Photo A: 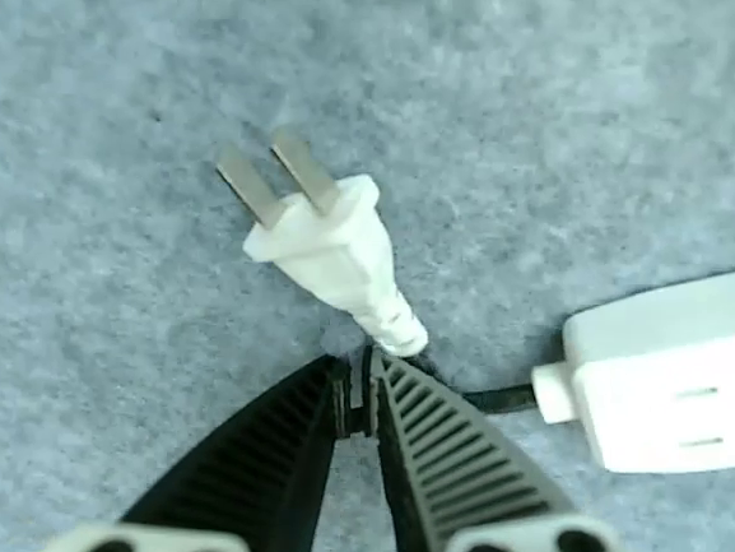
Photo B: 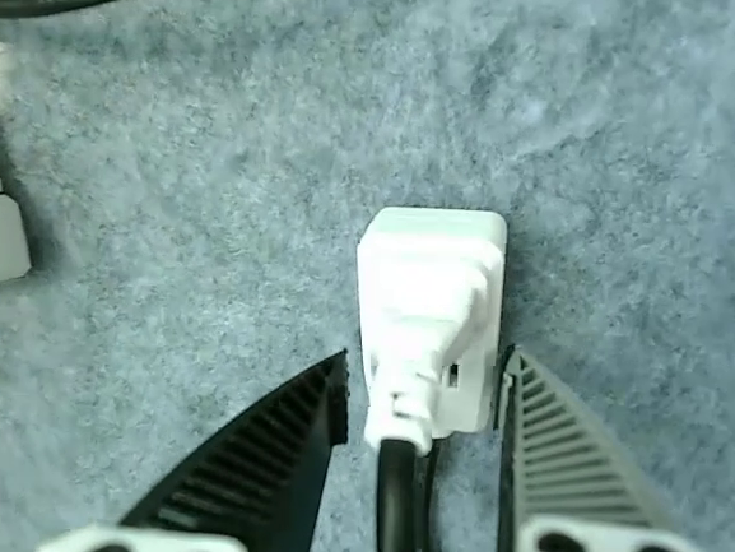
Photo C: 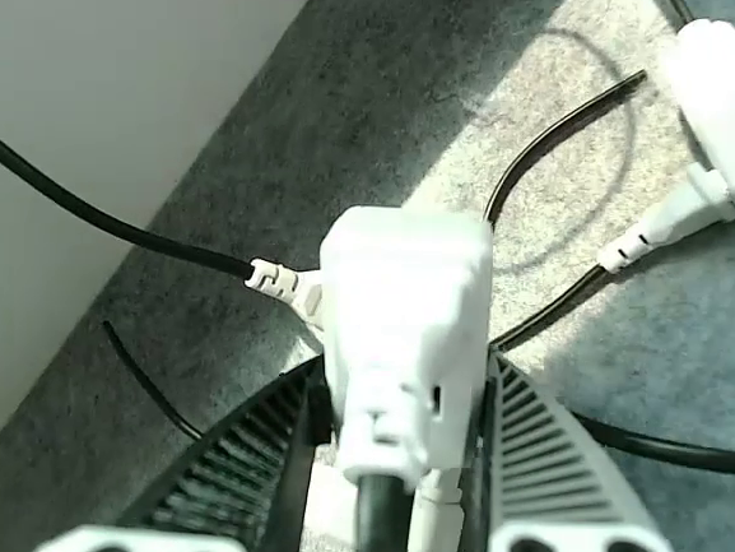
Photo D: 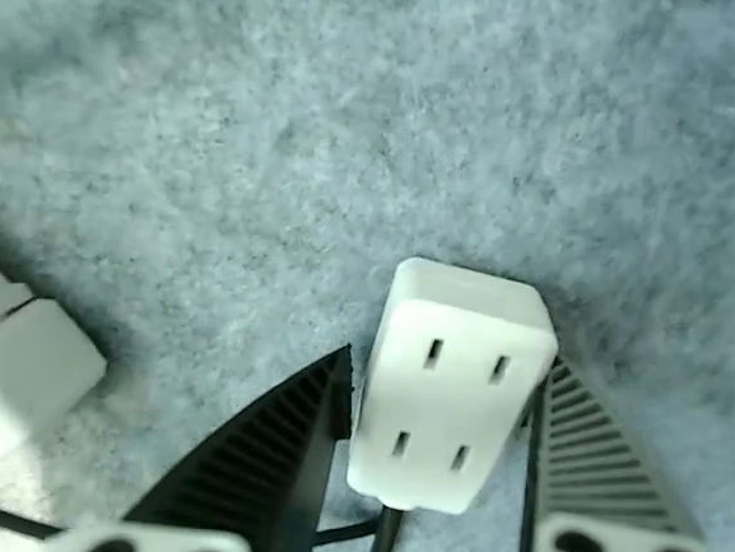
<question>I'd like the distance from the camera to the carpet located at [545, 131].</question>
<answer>about 10.4 cm</answer>
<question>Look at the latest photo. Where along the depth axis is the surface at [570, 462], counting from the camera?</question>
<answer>about 9.0 cm</answer>
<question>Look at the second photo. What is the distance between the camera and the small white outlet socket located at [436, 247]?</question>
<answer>about 11.4 cm</answer>
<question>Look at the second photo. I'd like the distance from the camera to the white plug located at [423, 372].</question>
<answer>about 10.6 cm</answer>
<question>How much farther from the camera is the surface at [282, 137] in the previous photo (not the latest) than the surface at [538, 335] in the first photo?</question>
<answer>15.3 cm</answer>
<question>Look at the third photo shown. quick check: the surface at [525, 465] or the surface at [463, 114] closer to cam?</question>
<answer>the surface at [525, 465]</answer>
